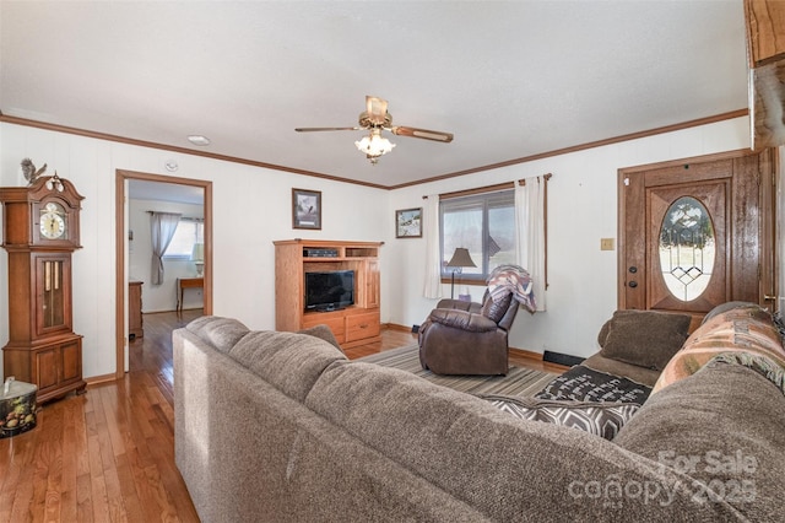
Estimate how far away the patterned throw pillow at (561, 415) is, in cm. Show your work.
Edge pixels: (483, 399), (639, 407)
Actual span ≈ 37.6 cm
Apparent span = √((639 − 483)² + (407 − 399)²) = 156 px
Focal length ≈ 350 px
Distance from the camera = focal length × actual span / apparent span = 350 × 37.6 / 156 = 84.4 cm
